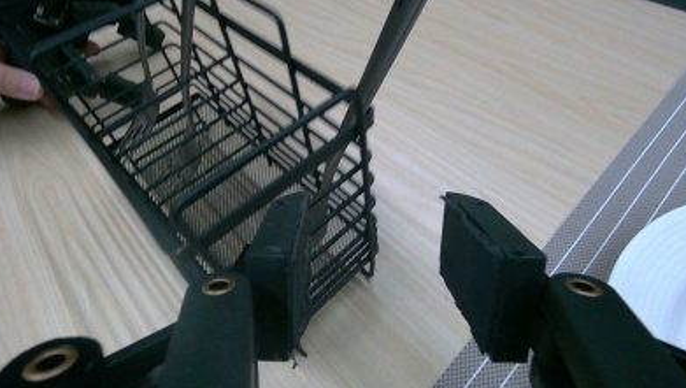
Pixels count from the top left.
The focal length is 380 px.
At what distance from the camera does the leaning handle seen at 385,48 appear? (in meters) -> 0.109 m
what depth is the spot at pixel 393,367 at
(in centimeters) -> 20.3 cm
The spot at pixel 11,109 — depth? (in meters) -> 0.358 m
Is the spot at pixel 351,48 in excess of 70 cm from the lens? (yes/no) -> No
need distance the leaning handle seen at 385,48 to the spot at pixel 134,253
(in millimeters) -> 228 mm
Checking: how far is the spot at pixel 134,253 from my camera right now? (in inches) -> 10.1 in
